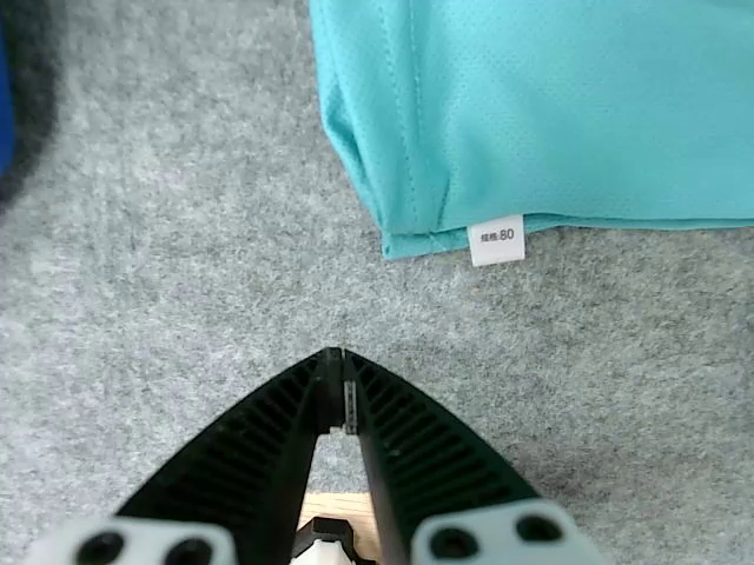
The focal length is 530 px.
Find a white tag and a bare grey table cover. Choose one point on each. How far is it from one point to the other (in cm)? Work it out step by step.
White tag: pixel (495, 241), depth ≈ 15.6 cm
Bare grey table cover: pixel (143, 236), depth ≈ 15.6 cm
Gap across the image ≈ 10.2 cm
Depth gap = 15.6 − 15.6 = 0.0 cm
Distance = √(gap across the image² + depth gap²) = √(10.2² + 0.0²) = 10.2 cm
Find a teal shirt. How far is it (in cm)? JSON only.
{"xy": [554, 106], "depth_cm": 12.7}
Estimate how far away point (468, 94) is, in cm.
12.4
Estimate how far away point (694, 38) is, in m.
0.12
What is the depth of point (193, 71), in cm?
13.4
